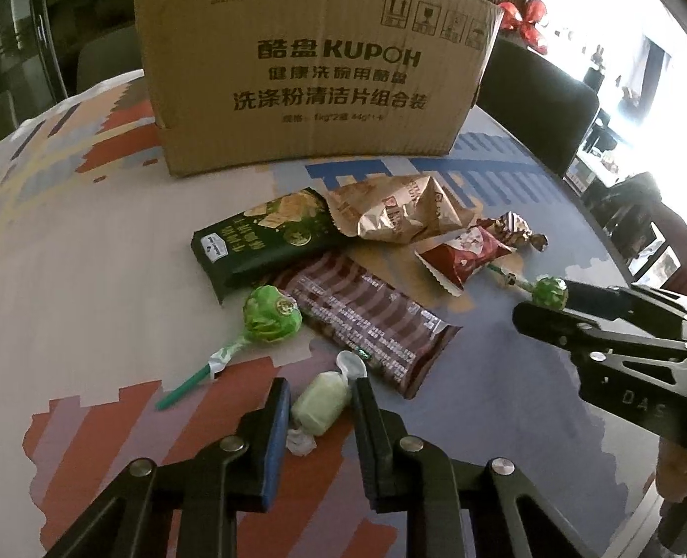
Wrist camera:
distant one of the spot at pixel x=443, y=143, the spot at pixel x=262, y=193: The spot at pixel x=443, y=143
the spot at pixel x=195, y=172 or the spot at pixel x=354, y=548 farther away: The spot at pixel x=195, y=172
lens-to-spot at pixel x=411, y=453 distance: 67 millimeters
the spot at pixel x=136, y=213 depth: 172 millimeters
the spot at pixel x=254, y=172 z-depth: 204 millimeters
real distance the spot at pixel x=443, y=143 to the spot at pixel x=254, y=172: 157 millimeters
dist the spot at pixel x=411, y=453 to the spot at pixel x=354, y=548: 69 millimeters
